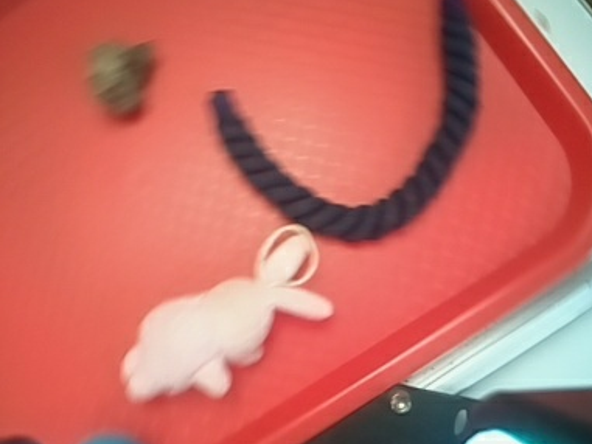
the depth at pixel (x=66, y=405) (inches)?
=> Approximately 9.7 inches.
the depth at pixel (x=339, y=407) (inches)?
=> Approximately 8.9 inches.
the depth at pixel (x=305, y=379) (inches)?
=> Approximately 9.6 inches.
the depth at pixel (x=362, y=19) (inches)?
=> Approximately 10.9 inches.
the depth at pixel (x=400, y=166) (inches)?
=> Approximately 10.3 inches.
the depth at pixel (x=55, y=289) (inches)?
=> Approximately 10.1 inches.
